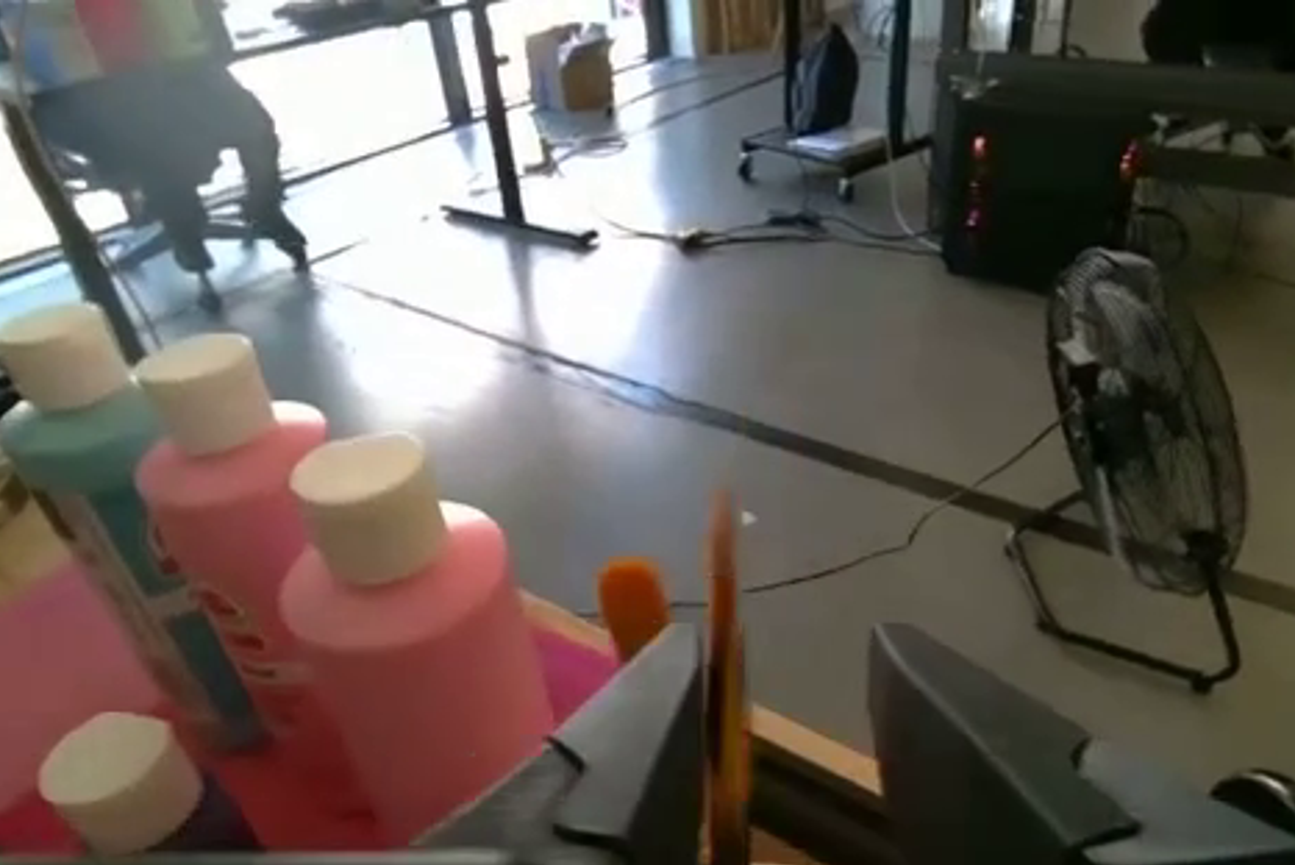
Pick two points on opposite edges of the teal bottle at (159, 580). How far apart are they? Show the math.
Physical span ≈ 16.0 cm
Edges: (16, 318), (249, 743)
Apparent span = sqrt((249 - 16)^2 + (743 - 318)^2) = 485 px
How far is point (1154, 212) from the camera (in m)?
2.681
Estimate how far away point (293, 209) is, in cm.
347.0
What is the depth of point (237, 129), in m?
2.540
